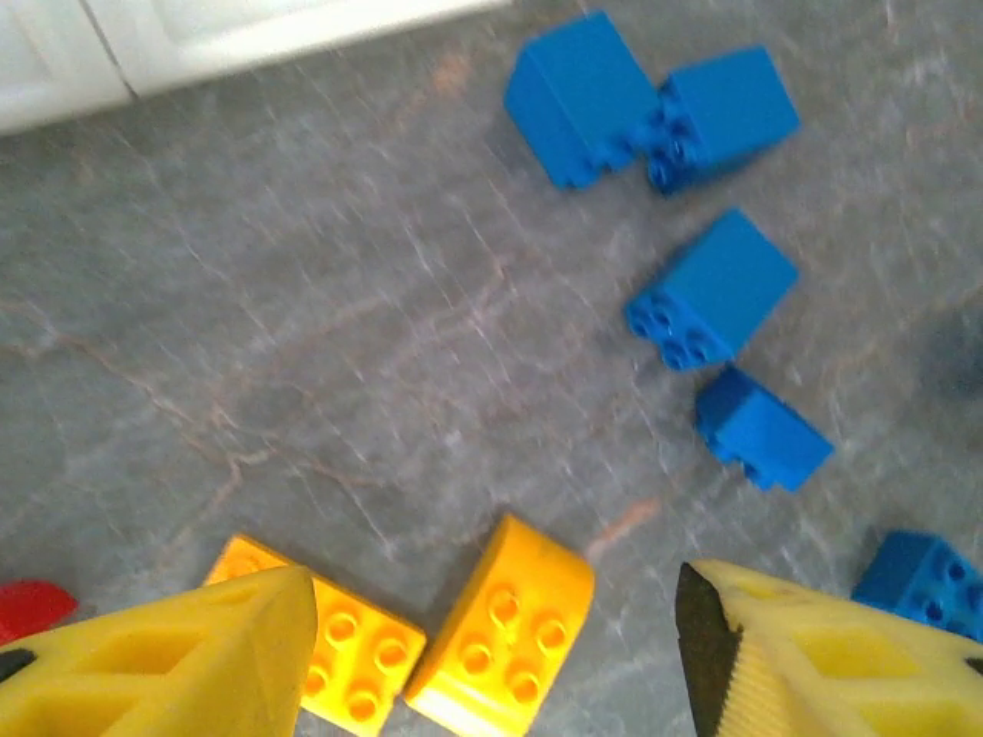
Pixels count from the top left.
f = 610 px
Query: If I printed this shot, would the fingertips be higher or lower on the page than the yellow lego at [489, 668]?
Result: Higher.
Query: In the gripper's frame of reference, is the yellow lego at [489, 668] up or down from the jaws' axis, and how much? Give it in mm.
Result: Down by 75 mm.
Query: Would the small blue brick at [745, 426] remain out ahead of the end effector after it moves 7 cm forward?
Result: Yep.
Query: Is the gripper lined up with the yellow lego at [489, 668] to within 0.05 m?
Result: Nope.
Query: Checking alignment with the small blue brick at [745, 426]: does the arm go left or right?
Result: Right.
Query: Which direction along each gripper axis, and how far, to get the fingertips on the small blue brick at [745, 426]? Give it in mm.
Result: Right by 77 mm / down by 23 mm / forward by 89 mm.
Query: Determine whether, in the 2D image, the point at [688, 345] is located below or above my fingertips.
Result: Above.
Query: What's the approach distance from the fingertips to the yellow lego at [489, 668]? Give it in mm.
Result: ~45 mm.
